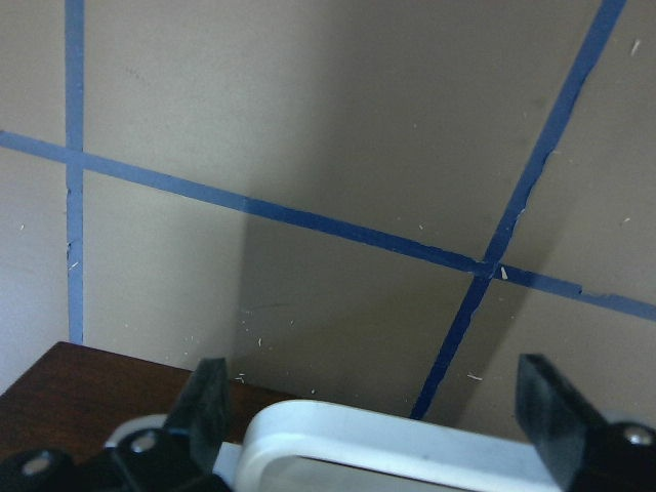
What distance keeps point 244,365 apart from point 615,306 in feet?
0.76

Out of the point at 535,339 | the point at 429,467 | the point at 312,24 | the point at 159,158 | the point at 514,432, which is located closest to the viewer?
the point at 429,467

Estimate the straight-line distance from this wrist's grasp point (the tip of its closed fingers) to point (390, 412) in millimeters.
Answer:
186

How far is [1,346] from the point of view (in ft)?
1.12

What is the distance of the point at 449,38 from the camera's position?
0.22 m

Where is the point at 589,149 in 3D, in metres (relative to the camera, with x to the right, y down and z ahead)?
(0.125, -0.047, 0.235)

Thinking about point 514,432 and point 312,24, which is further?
point 514,432

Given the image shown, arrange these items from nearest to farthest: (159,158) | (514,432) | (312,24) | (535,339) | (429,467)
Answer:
(429,467) < (312,24) < (159,158) < (535,339) < (514,432)

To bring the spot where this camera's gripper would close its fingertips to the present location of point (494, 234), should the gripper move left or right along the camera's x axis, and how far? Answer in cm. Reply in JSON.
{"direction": "right", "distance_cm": 7.5}

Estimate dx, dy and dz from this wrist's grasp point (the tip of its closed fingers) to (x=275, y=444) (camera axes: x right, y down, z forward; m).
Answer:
(-0.031, 0.025, -0.007)

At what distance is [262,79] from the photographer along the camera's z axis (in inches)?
9.35

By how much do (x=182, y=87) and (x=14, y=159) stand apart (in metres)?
0.11

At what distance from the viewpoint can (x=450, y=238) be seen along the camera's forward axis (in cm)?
26.5

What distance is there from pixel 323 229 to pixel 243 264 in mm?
55

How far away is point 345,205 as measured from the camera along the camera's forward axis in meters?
0.26

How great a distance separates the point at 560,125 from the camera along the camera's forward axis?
0.760 ft

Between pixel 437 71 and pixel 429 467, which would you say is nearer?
pixel 429 467

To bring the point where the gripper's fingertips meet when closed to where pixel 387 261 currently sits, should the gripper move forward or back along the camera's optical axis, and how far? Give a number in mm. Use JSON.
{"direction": "forward", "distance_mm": 116}

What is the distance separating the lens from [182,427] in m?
0.11

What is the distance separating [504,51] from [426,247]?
10.6 cm

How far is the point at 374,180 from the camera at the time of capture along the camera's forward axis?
254 millimetres

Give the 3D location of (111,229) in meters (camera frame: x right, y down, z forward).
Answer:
(-0.134, -0.010, 0.286)

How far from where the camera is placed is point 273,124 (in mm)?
247

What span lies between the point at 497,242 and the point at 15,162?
276 millimetres

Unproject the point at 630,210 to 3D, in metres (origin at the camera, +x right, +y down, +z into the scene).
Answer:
(0.152, -0.018, 0.247)

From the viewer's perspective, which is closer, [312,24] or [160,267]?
[312,24]
